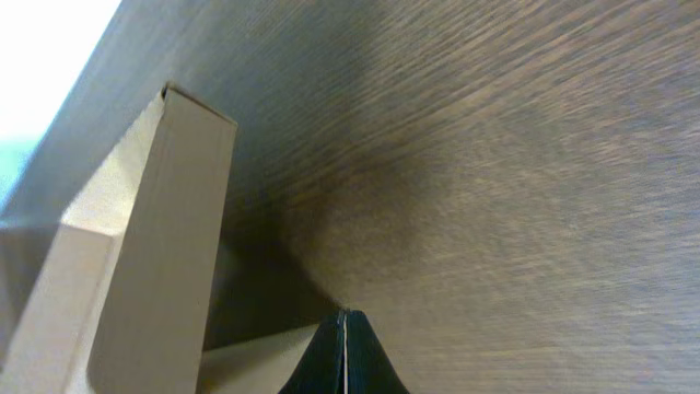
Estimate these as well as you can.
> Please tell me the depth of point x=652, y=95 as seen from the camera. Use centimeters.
12.2 cm
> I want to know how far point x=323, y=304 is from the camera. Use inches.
8.7 in
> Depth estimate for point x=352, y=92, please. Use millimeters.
194 mm
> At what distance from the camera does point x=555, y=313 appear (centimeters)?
14.6 cm
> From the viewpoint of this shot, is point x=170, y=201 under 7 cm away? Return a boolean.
false
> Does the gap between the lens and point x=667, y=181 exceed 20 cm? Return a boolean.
false
